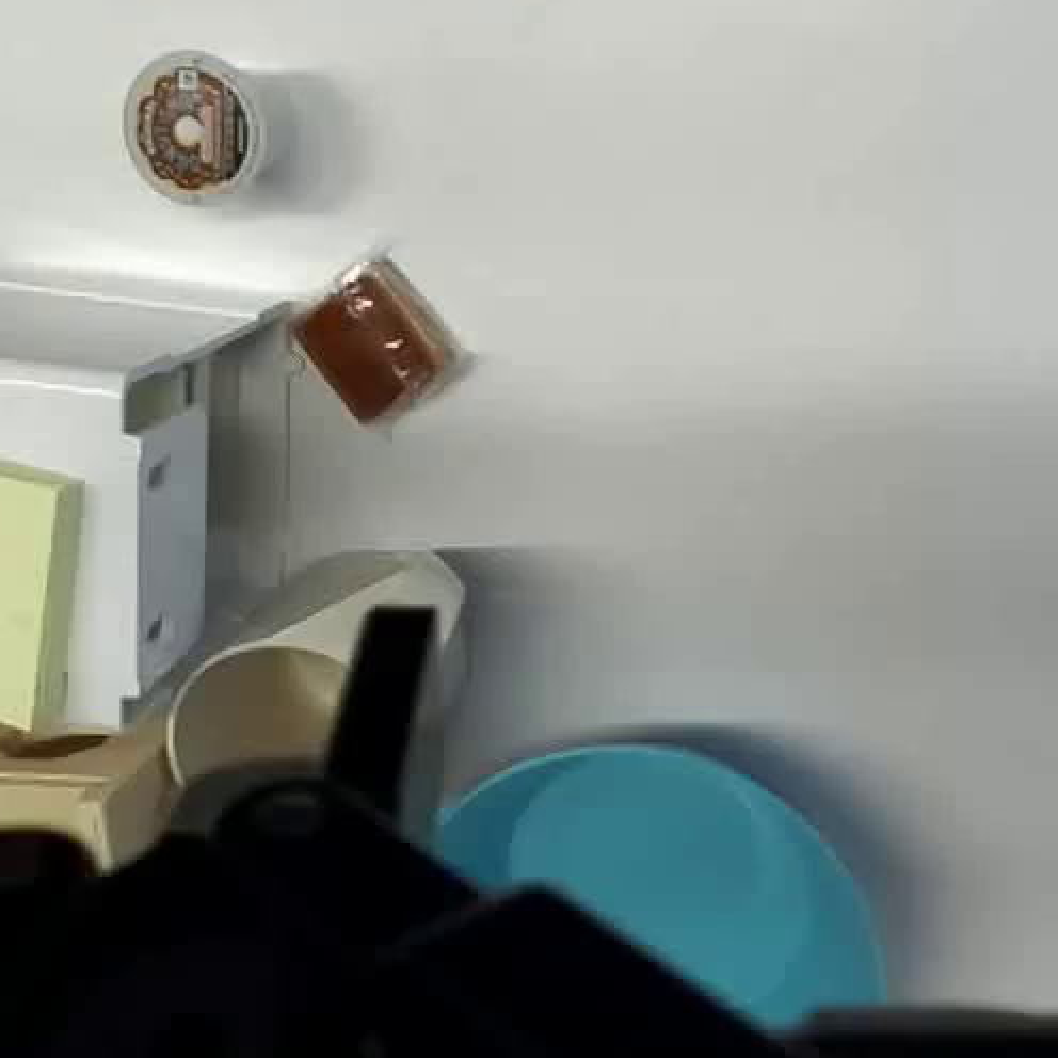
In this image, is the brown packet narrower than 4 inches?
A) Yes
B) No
A

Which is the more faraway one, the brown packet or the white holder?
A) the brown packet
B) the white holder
A

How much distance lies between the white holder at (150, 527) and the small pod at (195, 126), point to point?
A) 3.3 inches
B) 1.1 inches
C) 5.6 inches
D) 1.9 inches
C

